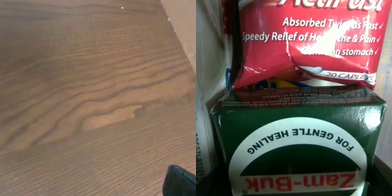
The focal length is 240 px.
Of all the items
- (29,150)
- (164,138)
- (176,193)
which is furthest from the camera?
(164,138)

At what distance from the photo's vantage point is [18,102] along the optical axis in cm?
32.6

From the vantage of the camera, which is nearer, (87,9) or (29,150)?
(29,150)

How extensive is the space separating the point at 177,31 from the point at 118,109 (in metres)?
0.246

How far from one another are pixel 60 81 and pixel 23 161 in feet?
0.433

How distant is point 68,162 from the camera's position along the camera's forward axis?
1.099 ft

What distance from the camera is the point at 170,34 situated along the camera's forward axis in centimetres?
53.8

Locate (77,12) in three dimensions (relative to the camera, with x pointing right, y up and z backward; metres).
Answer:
(-0.037, 0.153, -0.436)

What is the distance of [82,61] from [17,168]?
198mm

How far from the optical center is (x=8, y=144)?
0.986 feet

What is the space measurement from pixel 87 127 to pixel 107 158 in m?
0.053

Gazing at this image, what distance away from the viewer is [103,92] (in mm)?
405

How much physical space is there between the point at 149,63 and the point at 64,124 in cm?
21.4

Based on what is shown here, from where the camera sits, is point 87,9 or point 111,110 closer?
point 111,110

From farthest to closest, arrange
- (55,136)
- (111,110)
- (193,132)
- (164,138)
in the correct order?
(193,132) > (164,138) > (111,110) > (55,136)

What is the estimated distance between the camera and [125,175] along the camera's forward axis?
14.73 inches

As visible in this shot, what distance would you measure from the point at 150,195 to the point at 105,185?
0.247ft

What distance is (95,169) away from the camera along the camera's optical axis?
35.3 cm

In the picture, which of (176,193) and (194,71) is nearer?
(176,193)

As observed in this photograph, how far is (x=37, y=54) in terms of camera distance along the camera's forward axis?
14.41 inches

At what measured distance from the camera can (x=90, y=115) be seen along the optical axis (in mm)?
378

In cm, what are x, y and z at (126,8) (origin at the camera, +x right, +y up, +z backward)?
(5.3, 17.6, -50.1)

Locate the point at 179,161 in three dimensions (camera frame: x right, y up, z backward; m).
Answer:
(0.128, -0.102, -0.435)
